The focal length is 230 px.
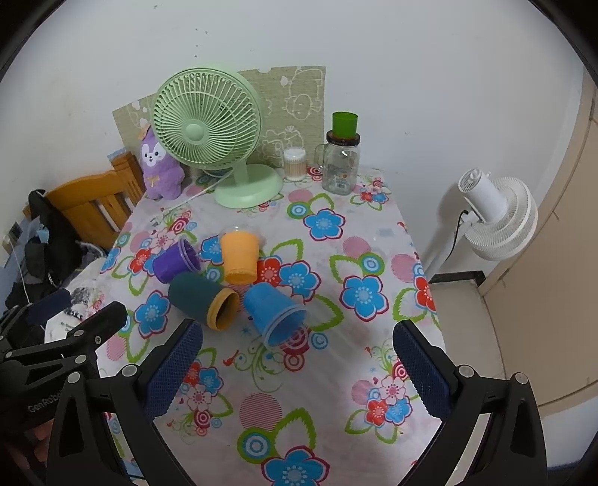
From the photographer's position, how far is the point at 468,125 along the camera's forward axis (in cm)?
46.3

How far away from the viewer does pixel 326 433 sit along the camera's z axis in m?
0.233

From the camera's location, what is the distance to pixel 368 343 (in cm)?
31.1

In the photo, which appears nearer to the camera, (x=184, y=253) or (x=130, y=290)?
(x=184, y=253)

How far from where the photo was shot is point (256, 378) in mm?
286

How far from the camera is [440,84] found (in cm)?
38.8

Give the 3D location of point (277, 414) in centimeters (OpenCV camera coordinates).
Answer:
(-2.7, 21.2, 25.3)

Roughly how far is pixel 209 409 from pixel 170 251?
0.264m

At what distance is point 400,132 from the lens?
0.525m

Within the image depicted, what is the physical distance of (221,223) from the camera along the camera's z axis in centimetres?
48.2

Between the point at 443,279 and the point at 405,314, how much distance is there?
1.064 metres

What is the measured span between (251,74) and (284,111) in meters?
0.130

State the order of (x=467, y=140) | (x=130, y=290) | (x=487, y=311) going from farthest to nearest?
(x=487, y=311), (x=467, y=140), (x=130, y=290)

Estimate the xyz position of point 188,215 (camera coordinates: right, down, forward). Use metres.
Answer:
(-0.262, -0.097, 0.507)

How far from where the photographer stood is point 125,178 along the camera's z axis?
54.0cm

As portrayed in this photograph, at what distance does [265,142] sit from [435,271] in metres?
0.731

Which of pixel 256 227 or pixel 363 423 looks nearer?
pixel 363 423

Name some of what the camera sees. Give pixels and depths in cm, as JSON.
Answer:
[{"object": "blue cup", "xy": [275, 312], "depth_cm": 27.5}, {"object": "orange cup", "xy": [239, 256], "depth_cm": 35.4}, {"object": "purple cup", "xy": [176, 263], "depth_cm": 34.8}, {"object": "white fan", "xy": [493, 217], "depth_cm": 48.4}]
